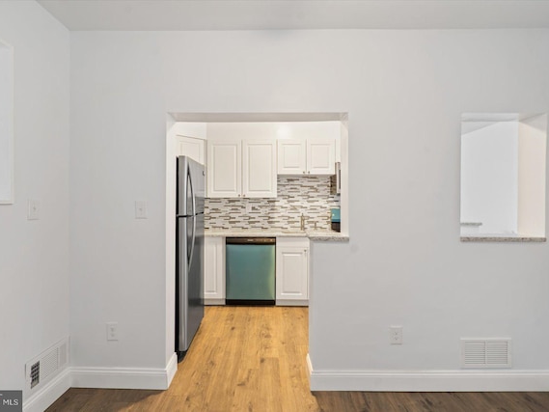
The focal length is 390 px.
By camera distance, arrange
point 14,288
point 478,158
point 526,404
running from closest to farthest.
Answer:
point 14,288 → point 526,404 → point 478,158

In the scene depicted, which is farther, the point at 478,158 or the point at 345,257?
the point at 478,158

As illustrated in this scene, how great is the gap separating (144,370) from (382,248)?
1891 millimetres

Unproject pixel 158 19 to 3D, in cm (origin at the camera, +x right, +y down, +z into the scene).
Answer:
(-77, -124, 254)

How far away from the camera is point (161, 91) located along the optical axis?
2.71m

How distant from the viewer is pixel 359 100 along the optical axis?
108 inches

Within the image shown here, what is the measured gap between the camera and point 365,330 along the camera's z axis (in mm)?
2731

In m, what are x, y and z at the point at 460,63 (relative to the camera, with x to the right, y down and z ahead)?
(1.30, -1.00, 2.74)

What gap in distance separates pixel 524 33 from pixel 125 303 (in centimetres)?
338

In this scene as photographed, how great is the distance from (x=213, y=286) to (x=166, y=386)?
6.84 ft

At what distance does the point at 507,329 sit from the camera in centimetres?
275

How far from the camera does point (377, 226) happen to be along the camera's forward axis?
2.74 metres

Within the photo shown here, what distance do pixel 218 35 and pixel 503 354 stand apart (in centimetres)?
301

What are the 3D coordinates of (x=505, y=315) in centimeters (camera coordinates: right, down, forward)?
(162, 77, 275)

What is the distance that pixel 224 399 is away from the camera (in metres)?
2.54

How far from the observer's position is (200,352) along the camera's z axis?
10.9 feet

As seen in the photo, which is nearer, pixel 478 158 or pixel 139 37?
pixel 139 37

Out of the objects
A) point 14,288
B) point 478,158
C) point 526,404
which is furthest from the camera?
point 478,158

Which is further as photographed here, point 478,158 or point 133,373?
point 478,158

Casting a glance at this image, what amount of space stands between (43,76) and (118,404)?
84.7 inches

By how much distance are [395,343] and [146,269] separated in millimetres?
1831

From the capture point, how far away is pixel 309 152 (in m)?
5.02

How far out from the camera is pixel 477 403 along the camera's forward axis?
256 centimetres
